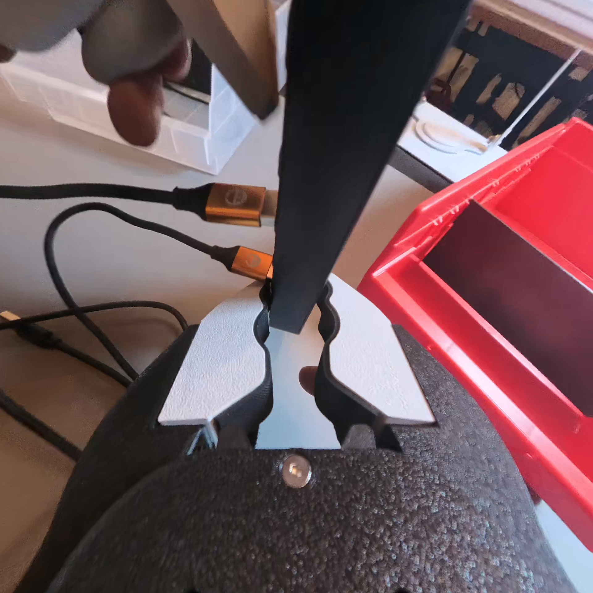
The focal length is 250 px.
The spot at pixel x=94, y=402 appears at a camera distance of 15.9cm.
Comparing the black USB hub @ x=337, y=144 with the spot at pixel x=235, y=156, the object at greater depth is the spot at pixel x=235, y=156.
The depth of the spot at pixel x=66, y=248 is 20.5cm.
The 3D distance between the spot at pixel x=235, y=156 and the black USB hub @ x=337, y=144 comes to 29.2cm.
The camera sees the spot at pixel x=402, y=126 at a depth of 4.3cm.
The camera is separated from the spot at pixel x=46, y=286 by 18.8cm.
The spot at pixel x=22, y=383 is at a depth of 15.7cm.
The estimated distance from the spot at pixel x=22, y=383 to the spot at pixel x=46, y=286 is 7.1cm.
